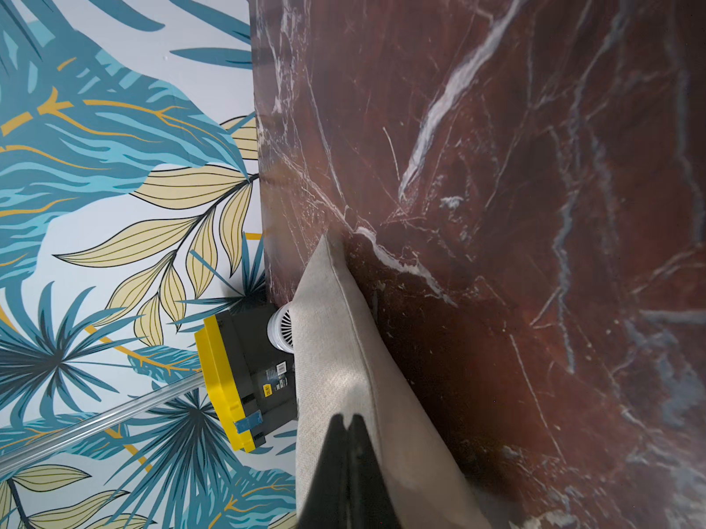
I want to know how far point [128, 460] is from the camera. I'd estimate 80.9 centimetres.
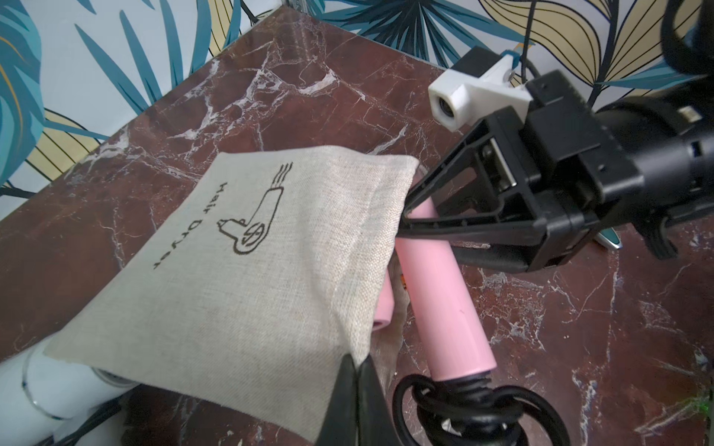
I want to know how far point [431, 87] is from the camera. I'd estimate 19.2 centimetres.
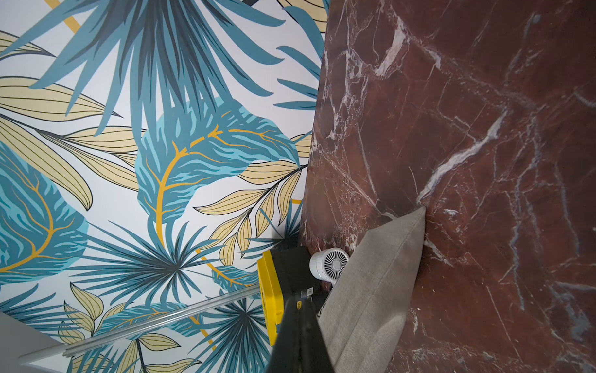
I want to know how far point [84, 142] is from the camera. I'd estimate 44.8 centimetres.
